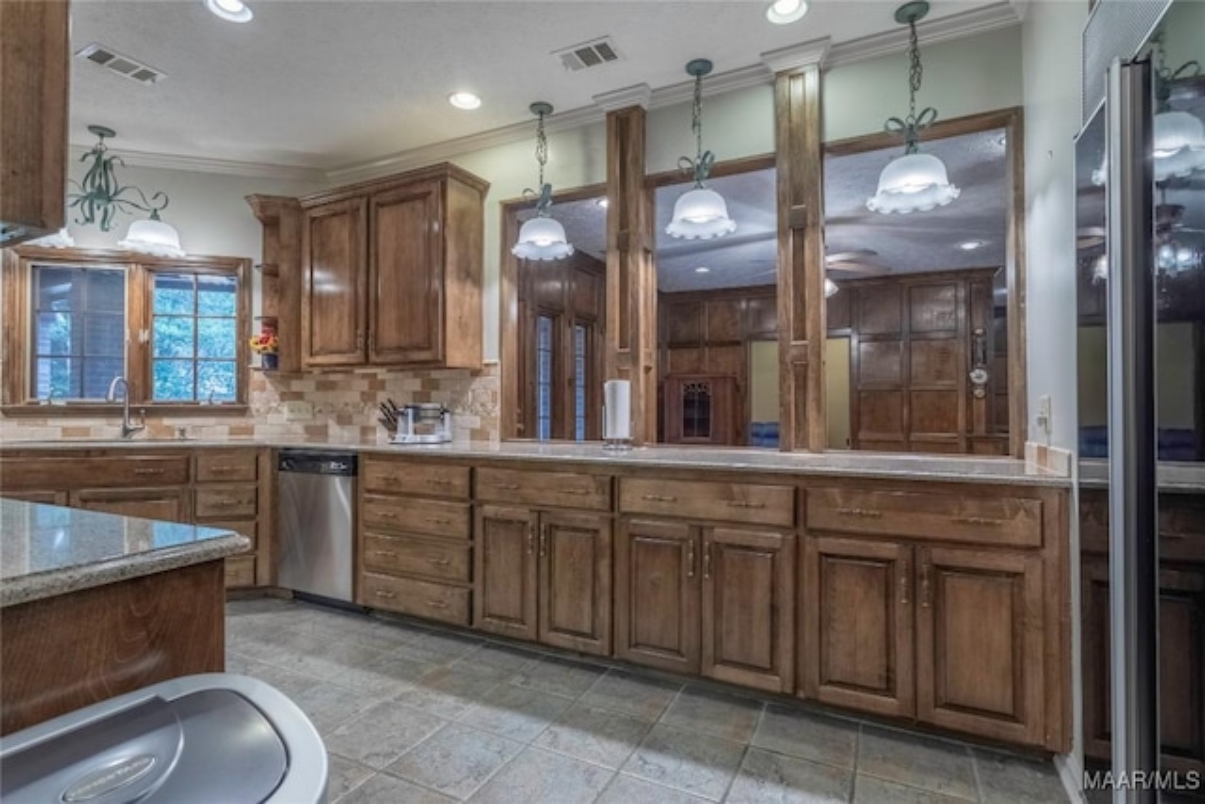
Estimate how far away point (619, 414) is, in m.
2.881
